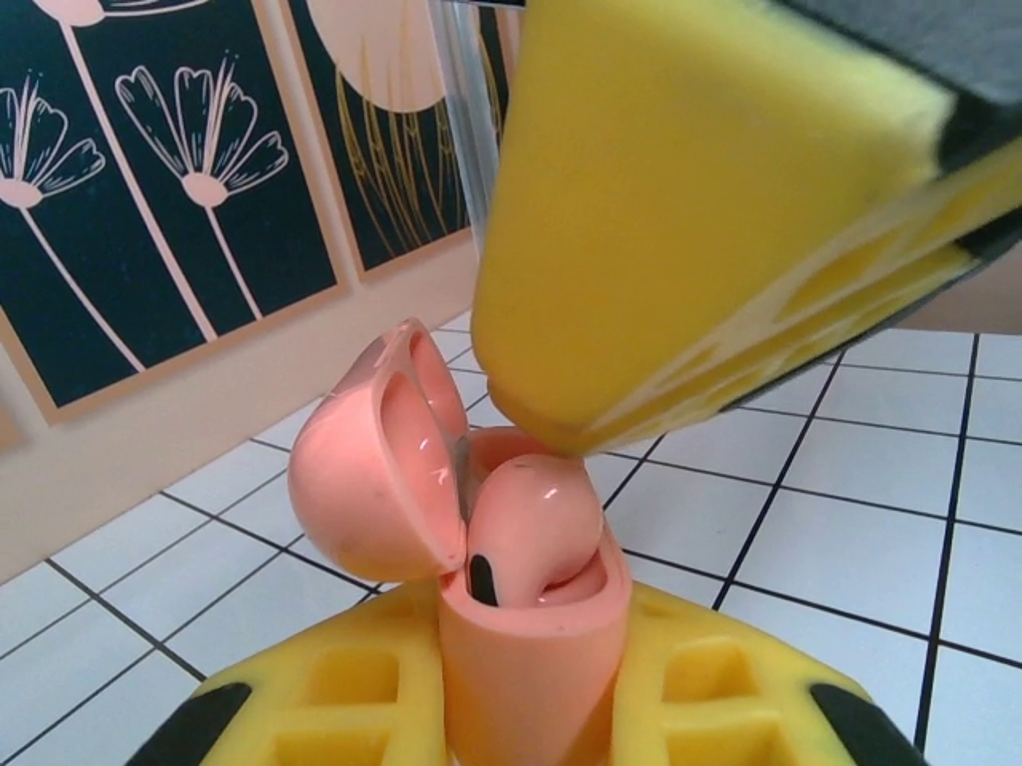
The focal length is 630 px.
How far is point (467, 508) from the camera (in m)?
0.07
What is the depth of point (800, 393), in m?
0.54
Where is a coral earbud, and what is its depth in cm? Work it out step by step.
Pixel: (537, 514)
Edge pixels: (468, 531), (602, 531)
Size in pixels = 602 − 468 = 134 px
Real size ≈ 1.5 cm
Distance from the camera = focal length × real size ÷ size in pixels = 630 × 1.5 ÷ 134 = 7.1 cm
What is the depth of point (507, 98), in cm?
83.0
